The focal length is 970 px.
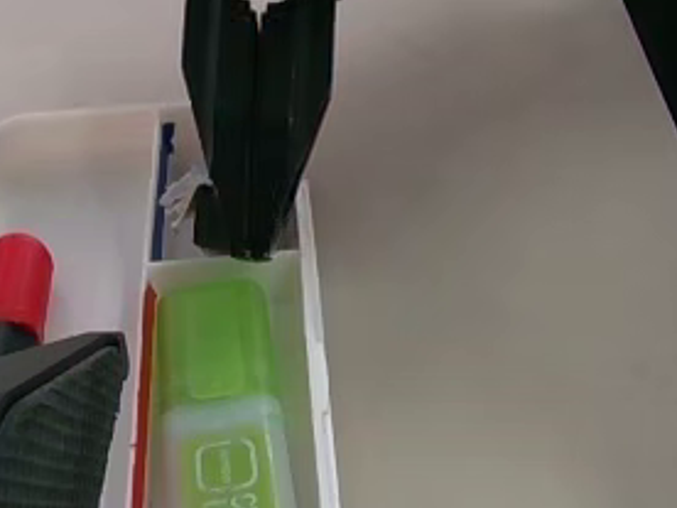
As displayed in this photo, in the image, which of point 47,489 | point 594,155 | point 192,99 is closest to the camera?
point 47,489

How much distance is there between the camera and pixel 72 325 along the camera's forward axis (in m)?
0.234

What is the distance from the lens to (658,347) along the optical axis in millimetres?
216

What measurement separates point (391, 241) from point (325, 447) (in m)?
0.065

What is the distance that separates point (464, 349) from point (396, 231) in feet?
0.137

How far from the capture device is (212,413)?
0.206 meters

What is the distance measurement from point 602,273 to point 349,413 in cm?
7.3

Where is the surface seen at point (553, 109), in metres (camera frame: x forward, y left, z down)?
(0.283, -0.063, -0.042)

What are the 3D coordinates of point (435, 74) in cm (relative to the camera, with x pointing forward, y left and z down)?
(29.7, -3.0, -5.4)

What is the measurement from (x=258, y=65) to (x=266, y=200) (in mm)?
30

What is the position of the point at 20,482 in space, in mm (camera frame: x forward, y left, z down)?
(74, 24, 17)

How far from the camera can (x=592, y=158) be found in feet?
0.871

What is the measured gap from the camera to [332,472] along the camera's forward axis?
19.8 centimetres

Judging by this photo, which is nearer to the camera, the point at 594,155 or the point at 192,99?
the point at 192,99

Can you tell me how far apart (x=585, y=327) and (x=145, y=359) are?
0.100m

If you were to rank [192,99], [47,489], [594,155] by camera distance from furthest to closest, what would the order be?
[594,155], [192,99], [47,489]

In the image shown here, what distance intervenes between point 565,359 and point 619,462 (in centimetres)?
2.9

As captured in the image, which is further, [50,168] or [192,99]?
[50,168]

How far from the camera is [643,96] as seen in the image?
0.931 ft

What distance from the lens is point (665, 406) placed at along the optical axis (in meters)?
0.204

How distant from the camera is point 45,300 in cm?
22.5

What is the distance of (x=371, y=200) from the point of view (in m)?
0.258
